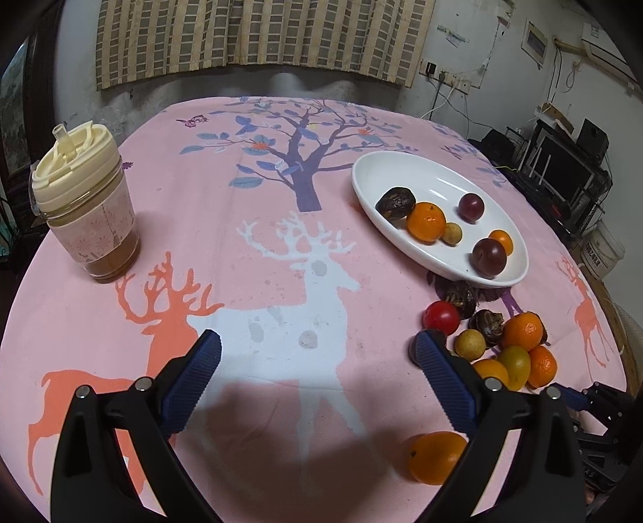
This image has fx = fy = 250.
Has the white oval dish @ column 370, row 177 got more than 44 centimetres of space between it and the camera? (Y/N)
N
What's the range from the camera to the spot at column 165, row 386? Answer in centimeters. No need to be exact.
6 centimetres
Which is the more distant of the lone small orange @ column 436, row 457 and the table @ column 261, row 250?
the table
